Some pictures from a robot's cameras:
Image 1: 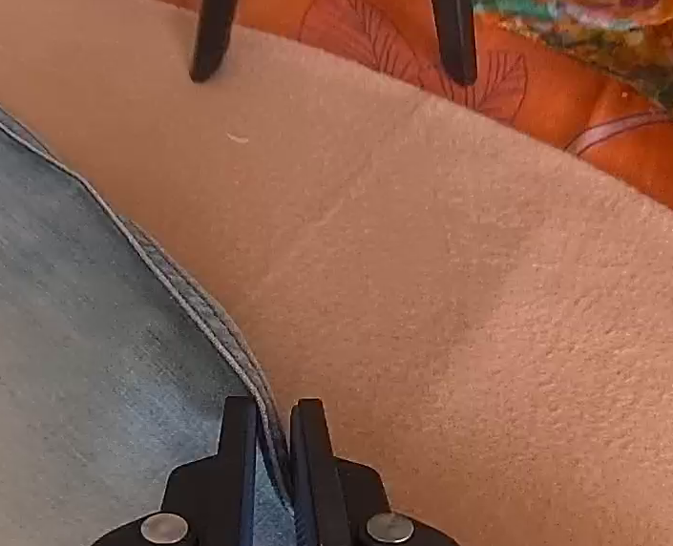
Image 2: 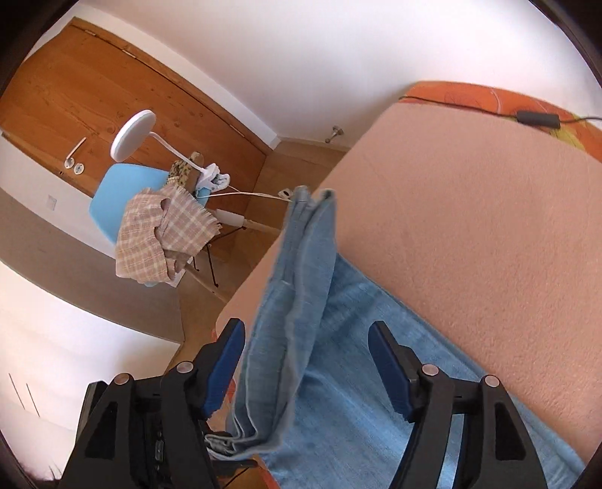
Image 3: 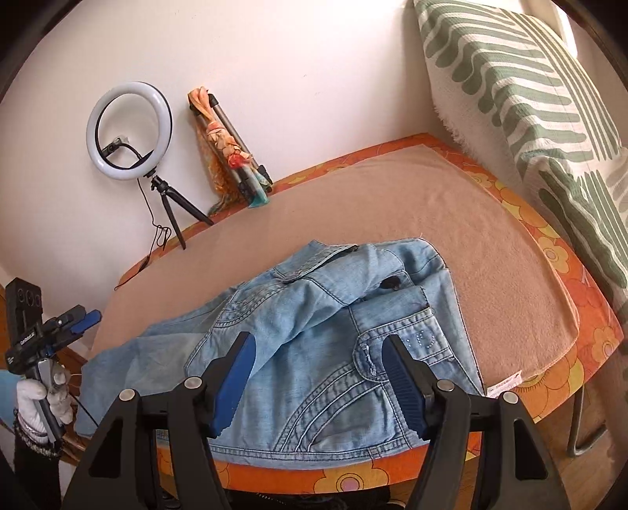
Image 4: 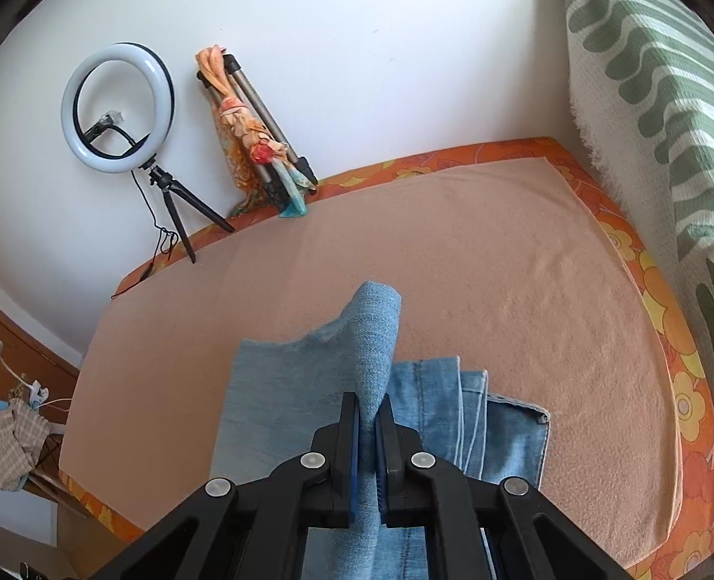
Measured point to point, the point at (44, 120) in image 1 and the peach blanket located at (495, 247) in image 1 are 16.7 cm apart.
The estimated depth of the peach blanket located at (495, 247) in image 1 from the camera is 17.1 cm.
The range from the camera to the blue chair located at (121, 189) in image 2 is 67.4 cm.
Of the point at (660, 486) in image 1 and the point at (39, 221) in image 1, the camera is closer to the point at (660, 486) in image 1.
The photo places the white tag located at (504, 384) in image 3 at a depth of 15.5 cm.
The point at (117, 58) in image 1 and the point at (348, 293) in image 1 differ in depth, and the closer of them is the point at (348, 293) in image 1.
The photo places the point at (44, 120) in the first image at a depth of 19.7 cm.
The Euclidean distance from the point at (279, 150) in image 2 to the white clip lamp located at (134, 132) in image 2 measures 123.0 cm.
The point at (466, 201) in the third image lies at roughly 32.4 cm from the camera.
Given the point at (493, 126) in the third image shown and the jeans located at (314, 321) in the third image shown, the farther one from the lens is the point at (493, 126) in the third image shown.
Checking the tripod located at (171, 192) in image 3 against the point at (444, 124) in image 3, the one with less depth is the point at (444, 124) in image 3.
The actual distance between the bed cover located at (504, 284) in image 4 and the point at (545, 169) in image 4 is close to 23.9 cm.
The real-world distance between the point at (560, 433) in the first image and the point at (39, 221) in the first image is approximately 16.6 cm.
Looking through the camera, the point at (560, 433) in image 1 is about 14.3 cm away.
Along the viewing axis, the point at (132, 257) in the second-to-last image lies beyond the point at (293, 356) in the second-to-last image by 45.7 cm.
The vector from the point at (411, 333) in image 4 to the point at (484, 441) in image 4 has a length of 13.7 cm.
